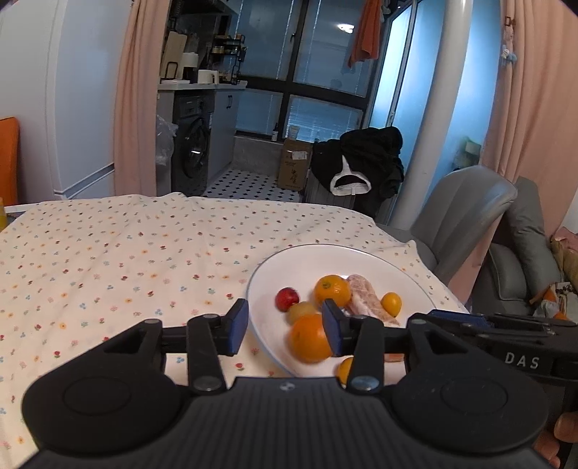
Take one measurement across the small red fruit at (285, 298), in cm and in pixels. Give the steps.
Actual size ≈ 2.5 cm
Edge pixels: (276, 306), (296, 291)
Apparent size = √((296 - 276)² + (306 - 291)²) = 25 px
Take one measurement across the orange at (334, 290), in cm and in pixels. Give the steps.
Actual size ≈ 3.8 cm
Edge pixels: (314, 287), (350, 293)
Apparent size = √((350 - 314)² + (293 - 287)²) = 36 px
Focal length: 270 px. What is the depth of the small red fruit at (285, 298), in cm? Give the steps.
Distance from the camera = focal length · actual size / apparent size = 270 · 2.5 / 25 = 27.0 cm
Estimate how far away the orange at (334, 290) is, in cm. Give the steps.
Distance from the camera = focal length · actual size / apparent size = 270 · 3.8 / 36 = 28.5 cm
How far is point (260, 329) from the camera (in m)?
0.21
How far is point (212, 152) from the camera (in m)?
2.09
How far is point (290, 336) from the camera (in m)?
0.22
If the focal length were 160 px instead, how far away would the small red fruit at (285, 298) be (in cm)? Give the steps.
Distance from the camera = focal length · actual size / apparent size = 160 · 2.5 / 25 = 16.0 cm
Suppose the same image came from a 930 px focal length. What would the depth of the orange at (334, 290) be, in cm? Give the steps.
Distance from the camera = focal length · actual size / apparent size = 930 · 3.8 / 36 = 98.2 cm
